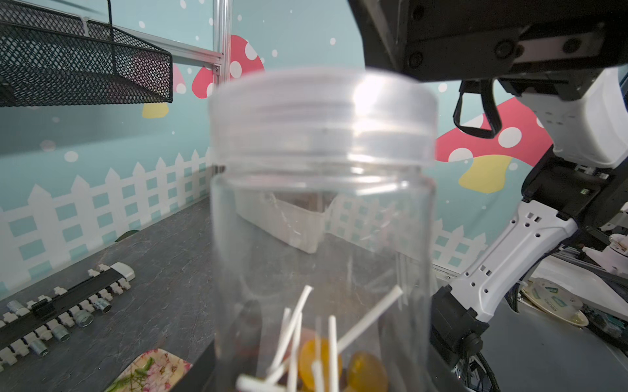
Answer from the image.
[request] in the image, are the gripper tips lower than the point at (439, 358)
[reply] No.
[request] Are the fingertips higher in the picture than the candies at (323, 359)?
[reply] Yes.
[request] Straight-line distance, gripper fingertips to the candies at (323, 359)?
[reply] It measures 0.048 m.
